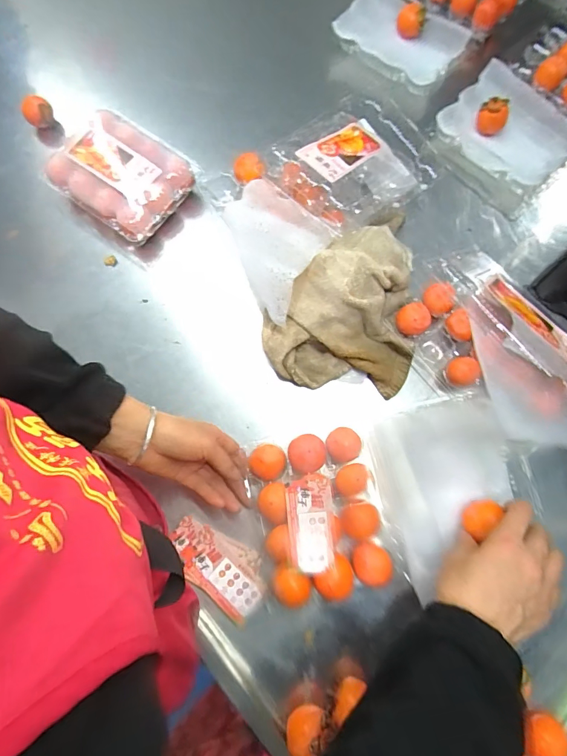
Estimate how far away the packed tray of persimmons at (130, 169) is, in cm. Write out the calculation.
Endpoints: (70, 137), (173, 213)
True size ~ 18.6 cm
Apparent size = sqrt((173 - 70)**2 + (213 - 137)**2) = 128 px
Focal length ~ 410 px
Distance = focal length * true size / apparent size = 410 * 18.6 / 128 = 59.6 cm
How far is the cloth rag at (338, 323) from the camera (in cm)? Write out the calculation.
Endpoints: (384, 225), (385, 399)
True size ~ 22.5 cm
Apparent size = sqrt((385 - 384)**2 + (399 - 225)**2) = 174 px
Distance = focal length * true size / apparent size = 410 * 22.5 / 174 = 53.0 cm
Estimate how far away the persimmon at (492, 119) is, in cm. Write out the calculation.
Endpoints: (492, 97), (492, 137)
True size ~ 6.0 cm
Apparent size = 137 - 97 = 40 px
Distance = focal length * true size / apparent size = 410 * 6.0 / 40 = 61.5 cm
